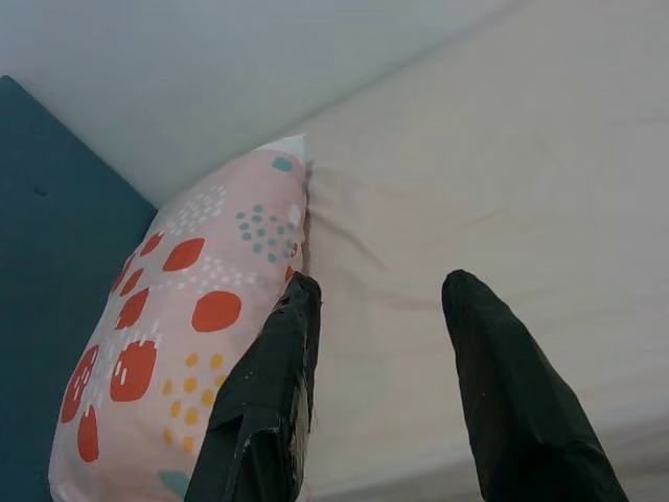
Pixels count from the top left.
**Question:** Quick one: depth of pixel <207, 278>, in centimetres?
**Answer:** That's 53.2 cm.

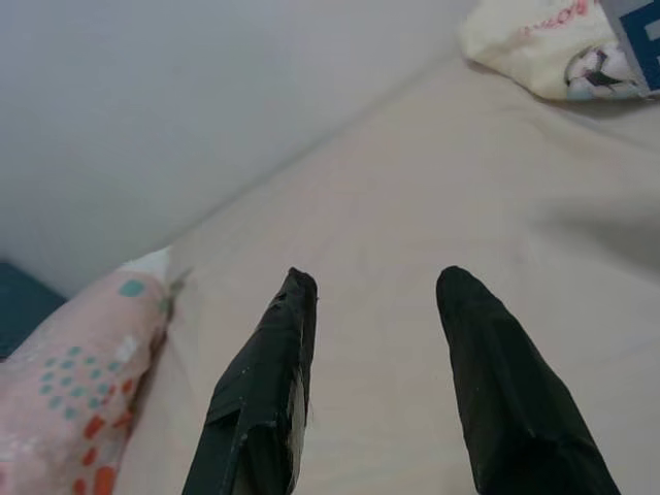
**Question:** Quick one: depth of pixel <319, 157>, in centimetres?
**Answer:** That's 87.5 cm.

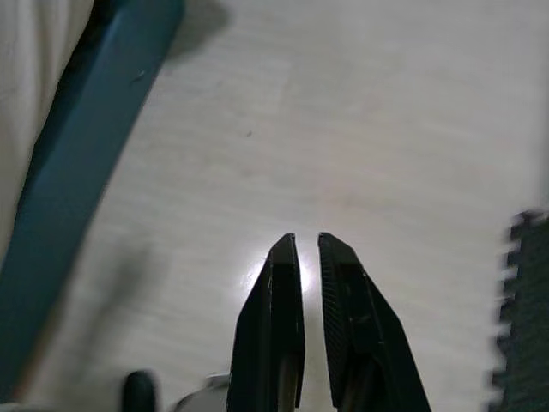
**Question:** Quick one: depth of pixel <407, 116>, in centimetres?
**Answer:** That's 83.3 cm.

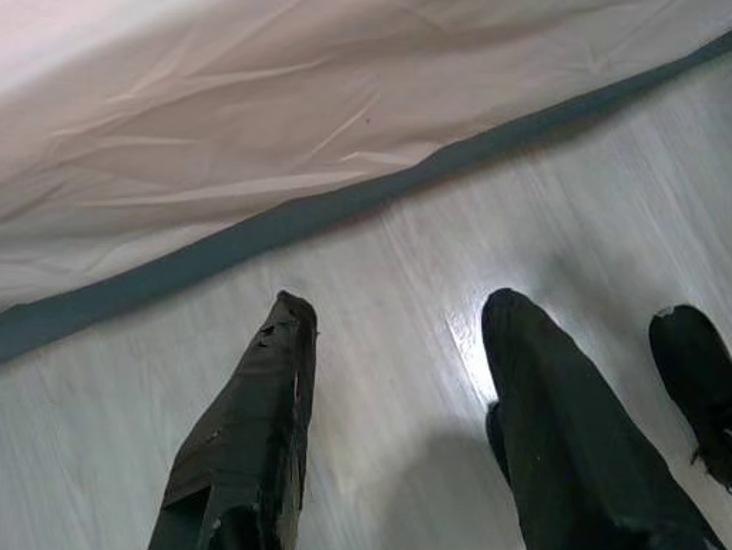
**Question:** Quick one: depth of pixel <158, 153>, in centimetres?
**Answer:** That's 36.1 cm.

